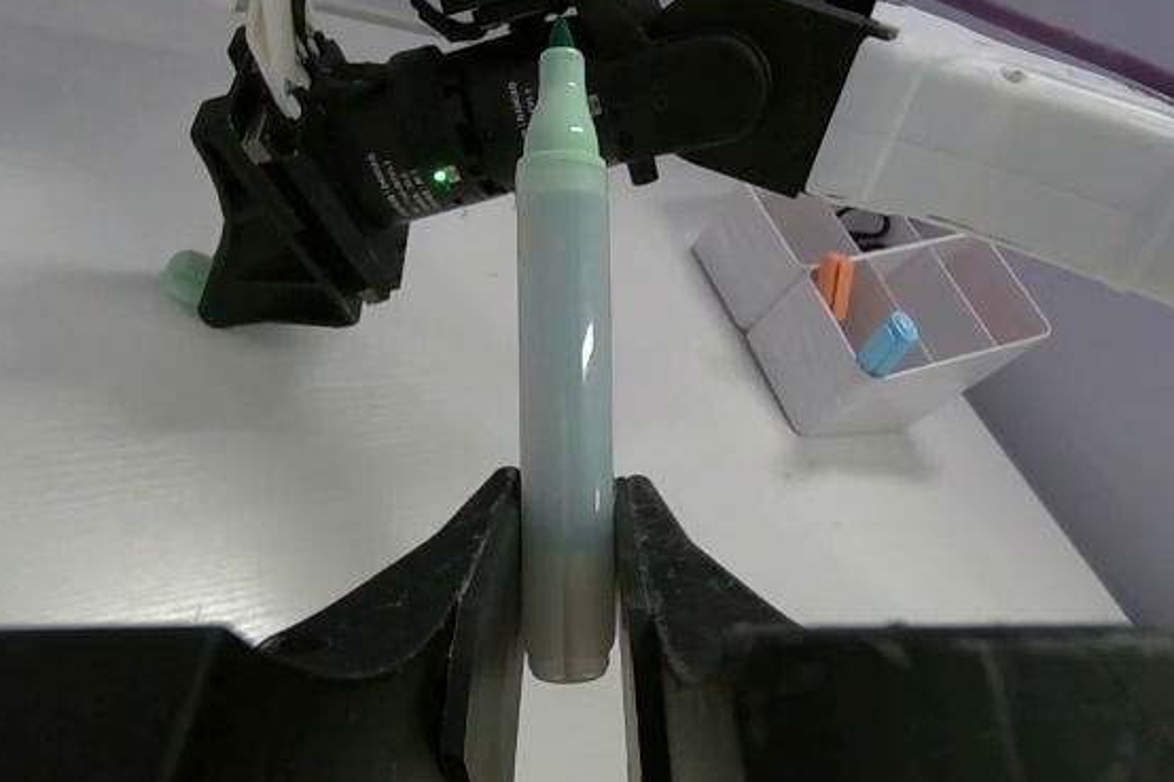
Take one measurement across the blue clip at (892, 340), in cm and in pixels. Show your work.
Physical size ≈ 4.3 cm
Edges: (867, 373), (909, 320)
Size in the image = sqrt((909 - 867)^2 + (373 - 320)^2) = 68 px
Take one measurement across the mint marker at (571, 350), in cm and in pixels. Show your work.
Physical size ≈ 1.5 cm
Edges: (520, 351), (611, 350)
Size in the image = sqrt((611 - 520)^2 + (351 - 350)^2) = 91 px
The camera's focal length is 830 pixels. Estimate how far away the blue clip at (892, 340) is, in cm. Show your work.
Distance = focal length * physical size / size in the image = 830 * 4.3 / 68 = 52.5 cm
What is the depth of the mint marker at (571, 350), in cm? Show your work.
Distance = focal length * physical size / size in the image = 830 * 1.5 / 91 = 13.7 cm
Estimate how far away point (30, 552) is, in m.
0.277
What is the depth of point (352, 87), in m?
0.302
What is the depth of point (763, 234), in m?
0.591
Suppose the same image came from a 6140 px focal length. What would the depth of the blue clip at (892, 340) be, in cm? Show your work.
Distance = focal length * physical size / size in the image = 6140 * 4.3 / 68 = 388.3 cm
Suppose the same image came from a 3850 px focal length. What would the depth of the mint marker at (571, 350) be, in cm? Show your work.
Distance = focal length * physical size / size in the image = 3850 * 1.5 / 91 = 63.5 cm
